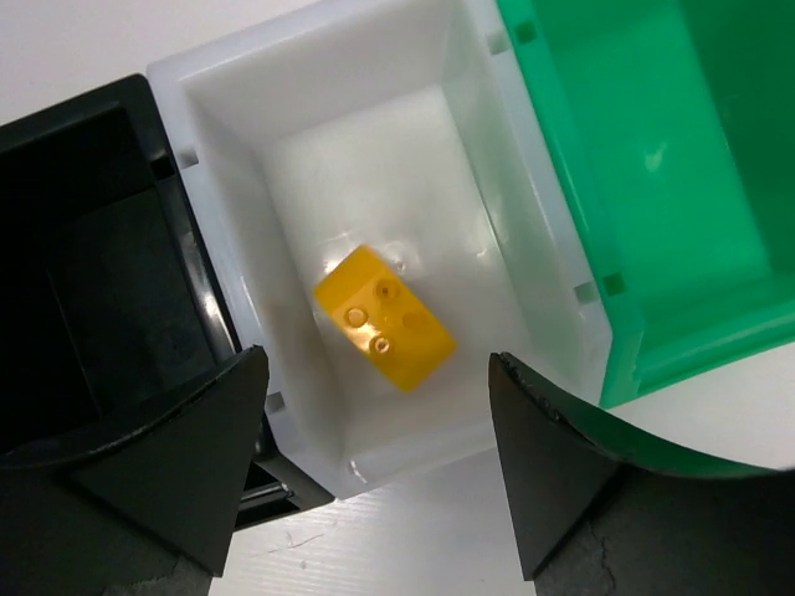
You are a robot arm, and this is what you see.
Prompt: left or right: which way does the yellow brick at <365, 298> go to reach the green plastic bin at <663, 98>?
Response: right

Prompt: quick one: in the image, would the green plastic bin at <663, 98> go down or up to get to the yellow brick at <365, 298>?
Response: down

